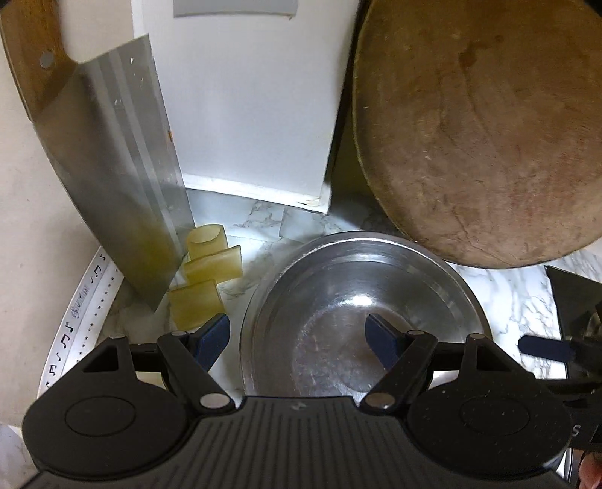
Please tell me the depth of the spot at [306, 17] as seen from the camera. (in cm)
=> Roughly 11.8 centimetres from the viewpoint.
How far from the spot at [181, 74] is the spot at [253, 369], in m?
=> It's about 0.196 metres.
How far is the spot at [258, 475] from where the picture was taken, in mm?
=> That's 38 millimetres.
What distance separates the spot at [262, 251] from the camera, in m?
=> Somewhere near 0.261 metres.
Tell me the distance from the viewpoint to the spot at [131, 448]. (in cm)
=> About 3.8 centimetres.
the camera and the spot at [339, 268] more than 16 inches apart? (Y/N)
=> N
